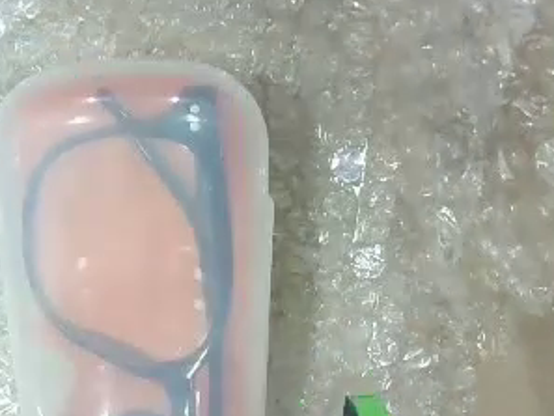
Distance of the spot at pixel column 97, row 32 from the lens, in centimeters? 15.6
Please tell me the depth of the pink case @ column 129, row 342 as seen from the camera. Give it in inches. 6.3
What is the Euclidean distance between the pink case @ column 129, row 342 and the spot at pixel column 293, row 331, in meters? 0.043
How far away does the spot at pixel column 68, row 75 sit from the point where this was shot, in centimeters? 14.8
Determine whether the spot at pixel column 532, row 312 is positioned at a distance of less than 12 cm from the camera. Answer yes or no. no
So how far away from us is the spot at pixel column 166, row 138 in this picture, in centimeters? 15.0
